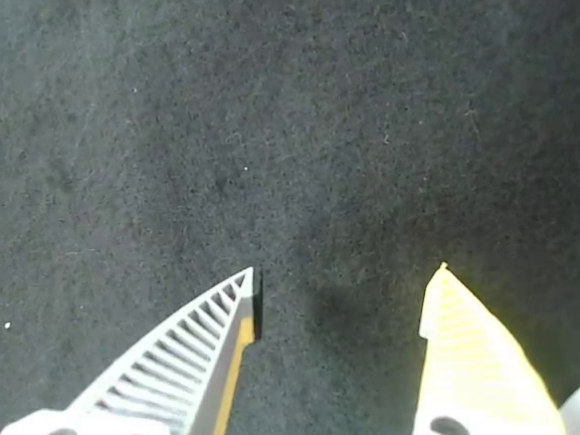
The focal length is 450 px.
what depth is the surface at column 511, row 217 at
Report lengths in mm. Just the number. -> 118
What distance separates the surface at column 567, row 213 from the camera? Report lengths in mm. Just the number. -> 114
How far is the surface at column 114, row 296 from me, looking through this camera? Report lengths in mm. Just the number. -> 153
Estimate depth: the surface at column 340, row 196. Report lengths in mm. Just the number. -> 132
